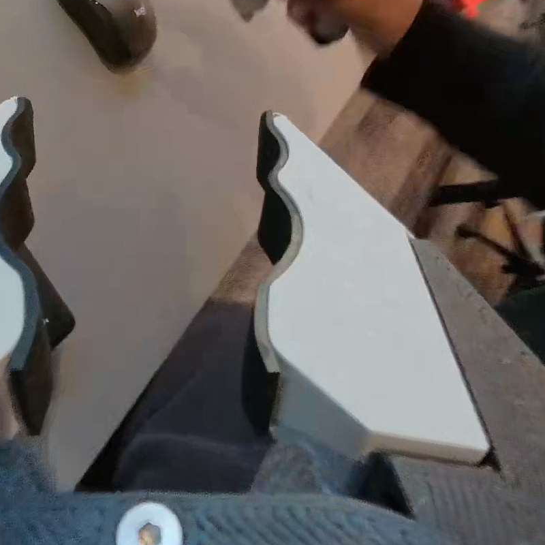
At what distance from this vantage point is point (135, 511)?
0.184 feet

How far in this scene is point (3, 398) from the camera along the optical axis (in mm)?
66

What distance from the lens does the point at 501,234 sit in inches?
126.63

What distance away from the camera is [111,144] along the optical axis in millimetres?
387
